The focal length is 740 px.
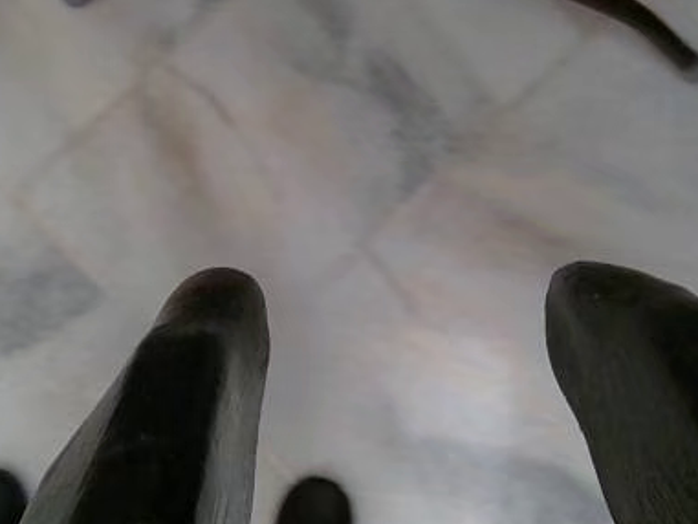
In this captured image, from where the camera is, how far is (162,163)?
0.70 meters

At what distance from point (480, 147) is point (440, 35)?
0.12m

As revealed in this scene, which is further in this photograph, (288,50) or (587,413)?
(288,50)

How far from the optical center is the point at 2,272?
0.69 meters

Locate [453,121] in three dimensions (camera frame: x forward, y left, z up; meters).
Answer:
(0.706, -0.099, 0.135)

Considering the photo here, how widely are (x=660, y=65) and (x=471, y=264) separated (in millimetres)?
288

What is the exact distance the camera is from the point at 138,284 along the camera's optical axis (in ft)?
2.24

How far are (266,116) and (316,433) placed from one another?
303mm

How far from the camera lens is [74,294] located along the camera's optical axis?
68.4 centimetres

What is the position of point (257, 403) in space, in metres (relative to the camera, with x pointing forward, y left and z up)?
(0.090, 0.011, -0.017)

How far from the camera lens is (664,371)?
7.1cm

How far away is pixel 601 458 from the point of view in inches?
3.49

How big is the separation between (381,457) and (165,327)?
60.3 cm

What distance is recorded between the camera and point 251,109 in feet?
2.34

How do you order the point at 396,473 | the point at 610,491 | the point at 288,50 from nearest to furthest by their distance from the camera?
the point at 610,491 < the point at 396,473 < the point at 288,50

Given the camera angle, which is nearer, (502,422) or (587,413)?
(587,413)

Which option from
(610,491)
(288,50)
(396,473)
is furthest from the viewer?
(288,50)

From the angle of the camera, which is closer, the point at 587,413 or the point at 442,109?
the point at 587,413

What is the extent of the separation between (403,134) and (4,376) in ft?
1.43

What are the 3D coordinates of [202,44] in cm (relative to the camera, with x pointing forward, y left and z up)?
(73.3, 14.8, 21.9)

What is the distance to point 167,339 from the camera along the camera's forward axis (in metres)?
0.07

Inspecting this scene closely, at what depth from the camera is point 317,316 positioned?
0.68m

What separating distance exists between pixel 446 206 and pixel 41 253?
0.39 meters
